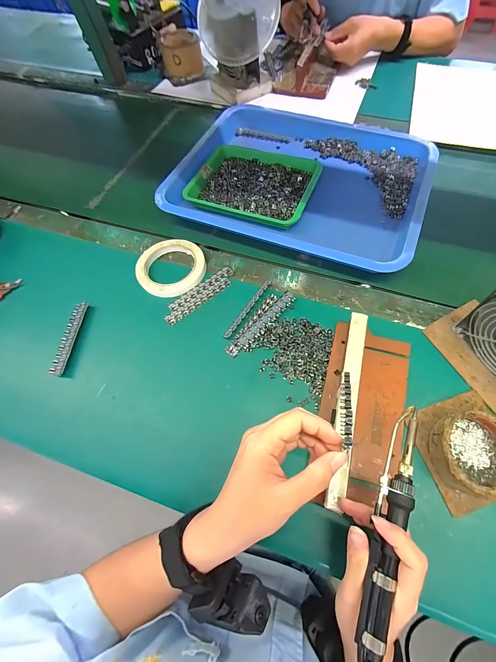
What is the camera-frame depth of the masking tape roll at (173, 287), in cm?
44.0
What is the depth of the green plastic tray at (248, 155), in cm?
51.9
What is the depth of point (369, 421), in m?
0.306
